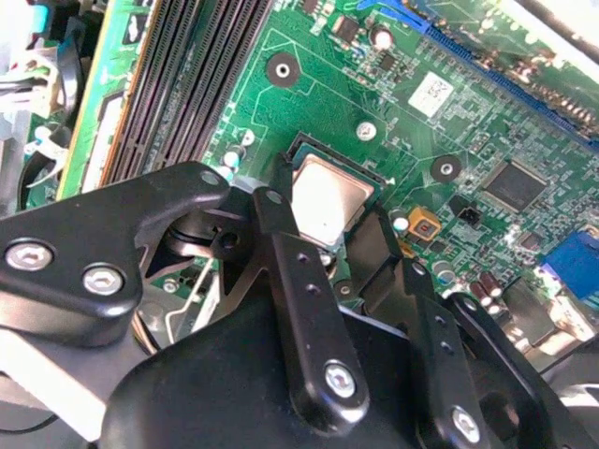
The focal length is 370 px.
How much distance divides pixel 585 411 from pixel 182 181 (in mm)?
160

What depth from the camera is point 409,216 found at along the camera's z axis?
0.527 ft

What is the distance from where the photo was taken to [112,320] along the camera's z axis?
62 mm

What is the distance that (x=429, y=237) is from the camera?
0.16 metres

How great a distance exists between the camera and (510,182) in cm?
15.1

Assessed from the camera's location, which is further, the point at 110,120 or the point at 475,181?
the point at 475,181

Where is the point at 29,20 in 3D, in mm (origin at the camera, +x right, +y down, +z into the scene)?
(-78, -58, 106)

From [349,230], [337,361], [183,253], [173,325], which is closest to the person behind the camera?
[337,361]

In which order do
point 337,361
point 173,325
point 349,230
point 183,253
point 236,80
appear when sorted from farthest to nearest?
point 173,325 > point 349,230 > point 236,80 > point 183,253 > point 337,361

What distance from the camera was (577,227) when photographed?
16.1 centimetres

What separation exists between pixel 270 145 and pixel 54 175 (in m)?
0.09

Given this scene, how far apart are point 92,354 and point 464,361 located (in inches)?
3.08

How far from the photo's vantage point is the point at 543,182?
0.492 feet

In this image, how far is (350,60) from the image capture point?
0.13 metres

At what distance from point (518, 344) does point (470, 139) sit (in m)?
0.11

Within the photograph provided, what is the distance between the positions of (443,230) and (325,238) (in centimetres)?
5.3

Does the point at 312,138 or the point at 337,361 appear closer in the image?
the point at 337,361

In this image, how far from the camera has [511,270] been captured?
0.17 meters

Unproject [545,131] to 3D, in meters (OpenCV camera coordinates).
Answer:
(0.094, -0.035, 0.140)

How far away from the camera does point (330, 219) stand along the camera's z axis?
0.15m

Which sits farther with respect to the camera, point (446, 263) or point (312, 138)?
point (446, 263)

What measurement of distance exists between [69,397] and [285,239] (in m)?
0.05

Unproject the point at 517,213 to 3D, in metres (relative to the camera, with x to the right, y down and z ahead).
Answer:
(0.094, -0.004, 0.158)
